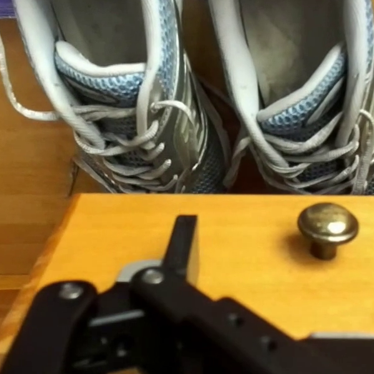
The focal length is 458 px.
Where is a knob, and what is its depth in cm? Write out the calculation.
Position in the image: (328, 224)
Edges: (307, 207), (342, 244)
Size in pixels = √((342 − 307)² + (244 − 207)²) = 51 px
Real size ≈ 1.9 cm
Distance from the camera = focal length × real size ÷ size in pixels = 458 × 1.9 ÷ 51 = 17.1 cm
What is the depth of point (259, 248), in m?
0.170
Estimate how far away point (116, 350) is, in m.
0.115
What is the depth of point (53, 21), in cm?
24.5
